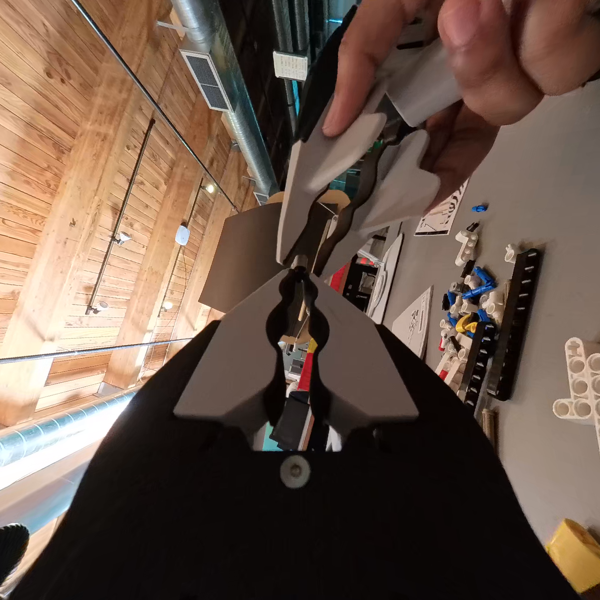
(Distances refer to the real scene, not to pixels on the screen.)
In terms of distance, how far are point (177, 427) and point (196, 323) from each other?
503.4 centimetres

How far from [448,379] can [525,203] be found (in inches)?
5.05

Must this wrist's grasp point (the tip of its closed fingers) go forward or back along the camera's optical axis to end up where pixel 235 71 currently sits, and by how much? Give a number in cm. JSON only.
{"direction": "forward", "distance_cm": 279.7}

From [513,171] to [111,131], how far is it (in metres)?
3.181

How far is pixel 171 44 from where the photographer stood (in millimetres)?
3013

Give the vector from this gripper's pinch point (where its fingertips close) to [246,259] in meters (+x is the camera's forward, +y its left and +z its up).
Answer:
(0.484, 0.136, 0.089)

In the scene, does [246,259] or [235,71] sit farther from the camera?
[235,71]

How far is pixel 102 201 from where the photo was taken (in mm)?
2328

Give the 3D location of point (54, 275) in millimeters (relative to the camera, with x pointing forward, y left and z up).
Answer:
(2217, 2160, 216)

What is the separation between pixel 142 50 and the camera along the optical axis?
2.348 metres

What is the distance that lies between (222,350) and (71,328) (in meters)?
3.669

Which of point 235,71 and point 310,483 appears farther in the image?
point 235,71

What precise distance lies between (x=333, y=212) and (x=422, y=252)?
0.216m

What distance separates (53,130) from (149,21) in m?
1.377

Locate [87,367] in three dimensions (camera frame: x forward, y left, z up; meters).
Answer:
(3.122, 2.629, -0.839)

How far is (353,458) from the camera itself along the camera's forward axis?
0.172 ft

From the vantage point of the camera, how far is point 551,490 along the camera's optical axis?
4.02 inches

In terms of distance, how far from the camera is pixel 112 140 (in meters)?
2.296

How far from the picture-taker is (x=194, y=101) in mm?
3637

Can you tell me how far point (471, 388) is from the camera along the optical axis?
153 millimetres

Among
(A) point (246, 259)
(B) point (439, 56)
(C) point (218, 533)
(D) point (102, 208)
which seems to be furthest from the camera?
(D) point (102, 208)

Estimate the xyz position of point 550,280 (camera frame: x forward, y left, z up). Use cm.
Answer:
(13.1, -13.0, 1.0)

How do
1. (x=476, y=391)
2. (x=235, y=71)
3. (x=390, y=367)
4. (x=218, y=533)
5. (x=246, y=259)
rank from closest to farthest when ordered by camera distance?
(x=218, y=533) → (x=390, y=367) → (x=476, y=391) → (x=246, y=259) → (x=235, y=71)

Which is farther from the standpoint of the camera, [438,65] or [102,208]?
[102,208]

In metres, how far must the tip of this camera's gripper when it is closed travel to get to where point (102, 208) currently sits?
2.980

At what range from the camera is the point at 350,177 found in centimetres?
377.6

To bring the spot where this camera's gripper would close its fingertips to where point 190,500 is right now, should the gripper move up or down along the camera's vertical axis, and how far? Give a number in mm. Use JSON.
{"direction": "down", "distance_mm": 51}
